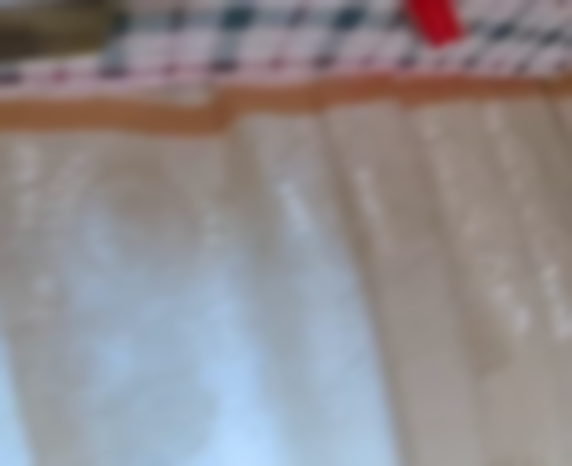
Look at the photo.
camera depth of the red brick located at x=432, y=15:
28.3 centimeters.
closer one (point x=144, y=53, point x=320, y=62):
Point x=144, y=53.
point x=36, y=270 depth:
27.5 centimeters.
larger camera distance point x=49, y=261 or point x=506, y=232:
Point x=506, y=232.
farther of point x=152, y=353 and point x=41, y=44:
Point x=152, y=353.
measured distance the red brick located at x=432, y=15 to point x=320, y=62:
10.5 centimeters.
